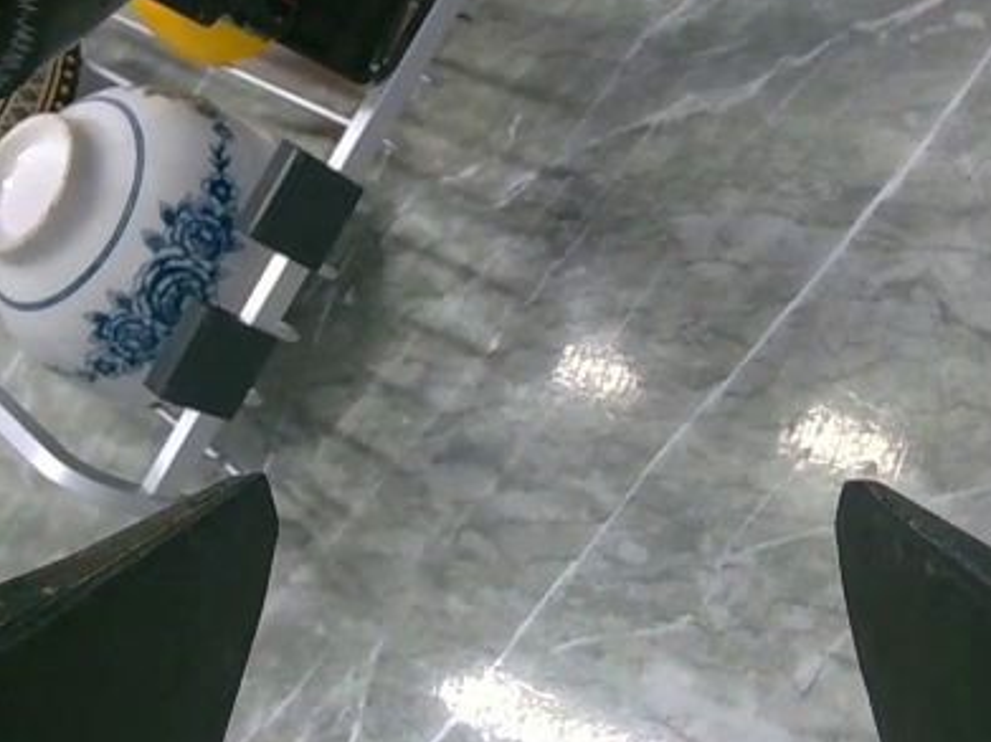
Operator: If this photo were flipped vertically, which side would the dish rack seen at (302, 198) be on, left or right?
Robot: left
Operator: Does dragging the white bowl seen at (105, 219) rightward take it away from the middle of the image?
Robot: no
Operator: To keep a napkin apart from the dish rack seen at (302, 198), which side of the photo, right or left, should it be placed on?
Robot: right
